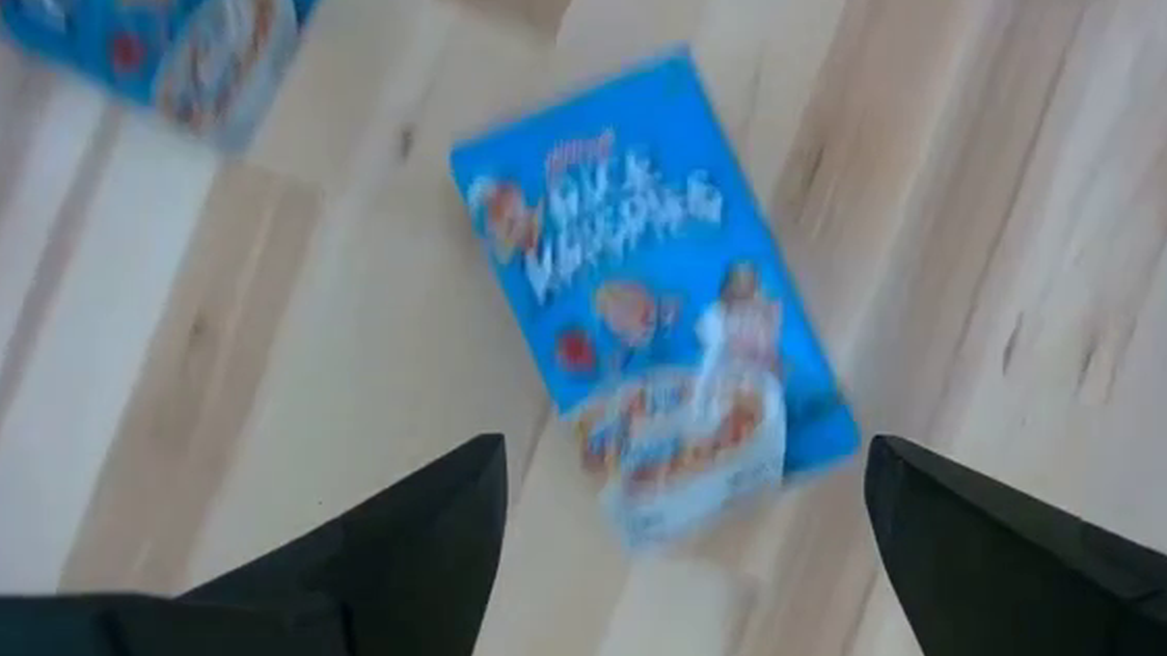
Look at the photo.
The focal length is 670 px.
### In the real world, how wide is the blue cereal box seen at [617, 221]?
7.3 centimeters.

